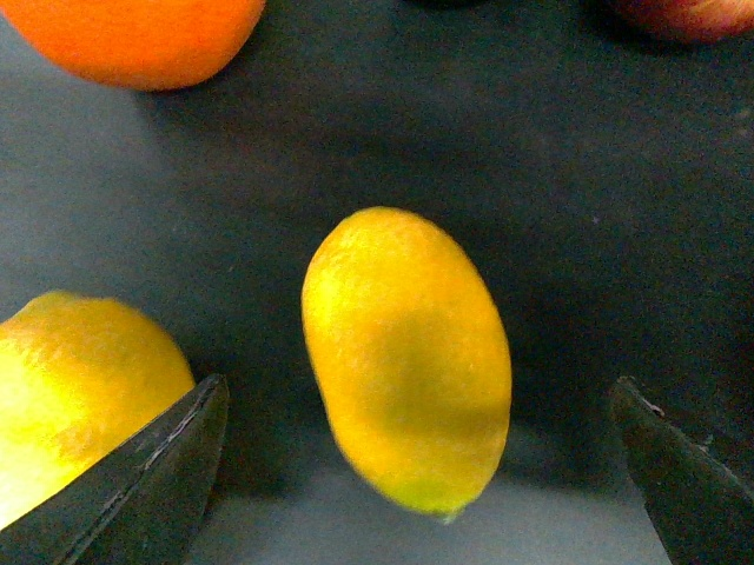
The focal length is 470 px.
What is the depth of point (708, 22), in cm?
15.4
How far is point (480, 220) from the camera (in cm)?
17.3
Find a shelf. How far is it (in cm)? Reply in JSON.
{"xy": [554, 177], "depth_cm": 17.5}
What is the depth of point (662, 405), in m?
0.086
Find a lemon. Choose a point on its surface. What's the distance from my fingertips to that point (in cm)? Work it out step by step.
Where the fingertips would meet: pixel (414, 393), depth ≈ 10.0 cm
Lemon: pixel (407, 359), depth ≈ 11.2 cm
Ahead = object depth - fingertip depth = 11.2 - 10.0 = 1.2 cm
Right of the fingertips ≈ -0.1 cm
Down from the fingertips ≈ -0.6 cm
Distance = √(ahead² + right² + down²) = √(1.2² + (-0.1)² + (-0.6)²) = 1.3 cm
